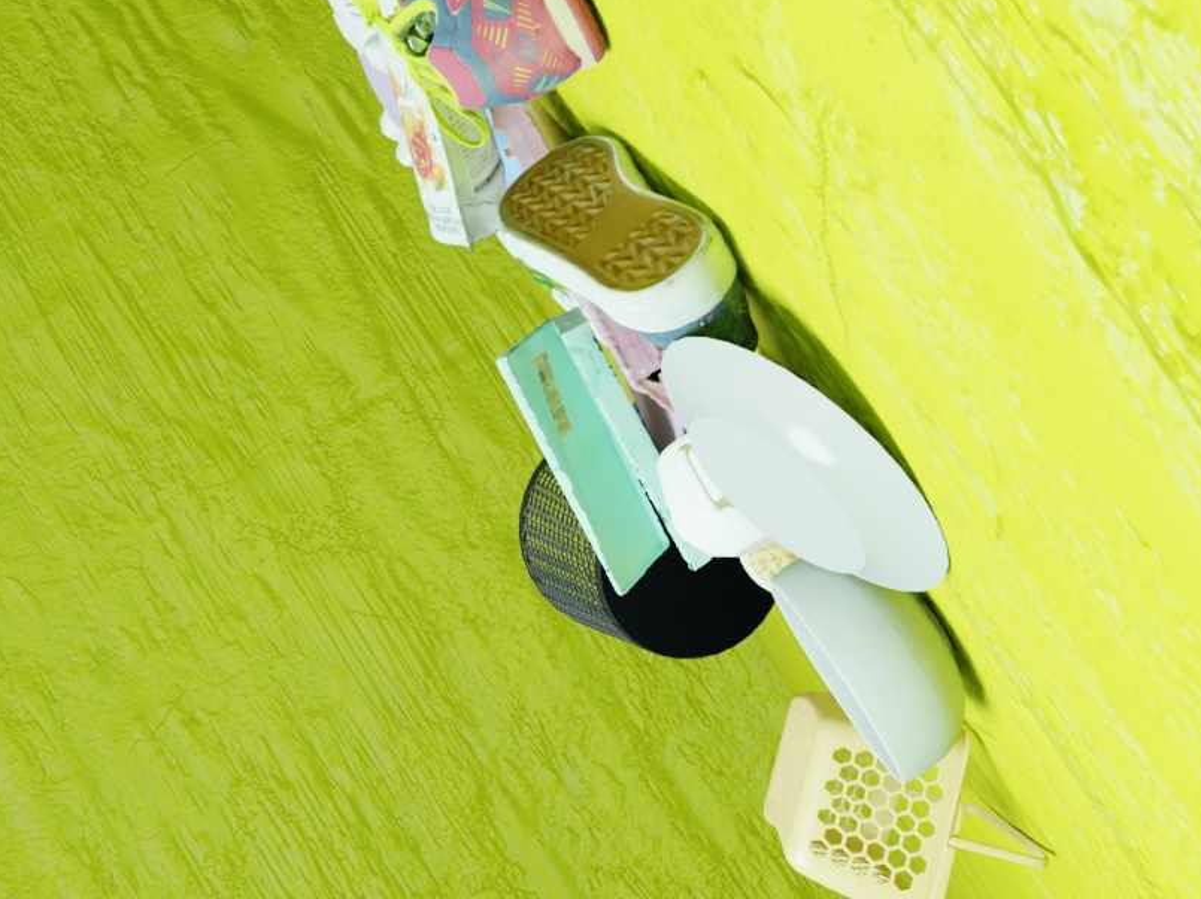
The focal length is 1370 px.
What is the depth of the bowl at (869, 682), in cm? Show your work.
Opposite edges: (795, 561), (934, 766)
Real span across the view ≈ 13.9 cm
Span in the image = √((934 − 795)² + (766 − 561)²) = 248 px
Distance from the camera = focal length × real span ÷ span in the image = 1370 × 13.9 ÷ 248 = 76.8 cm
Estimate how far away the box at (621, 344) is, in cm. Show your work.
Opposite edges: (516, 104), (659, 446)
Real span across the view ≈ 24.6 cm
Span in the image = √((659 − 516)² + (446 − 104)²) = 371 px
Distance from the camera = focal length × real span ÷ span in the image = 1370 × 24.6 ÷ 371 = 90.8 cm
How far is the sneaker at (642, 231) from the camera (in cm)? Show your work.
Opposite edges: (515, 180), (755, 347)
Real span across the view ≈ 15.9 cm
Span in the image = √((755 − 515)² + (347 − 180)²) = 292 px
Distance from the camera = focal length × real span ÷ span in the image = 1370 × 15.9 ÷ 292 = 74.6 cm
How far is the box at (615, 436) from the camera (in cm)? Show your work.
Opposite edges: (560, 314), (693, 570)
Real span across the view ≈ 19.3 cm
Span in the image = √((693 − 560)² + (570 − 314)²) = 288 px
Distance from the camera = focal length × real span ÷ span in the image = 1370 × 19.3 ÷ 288 = 91.8 cm
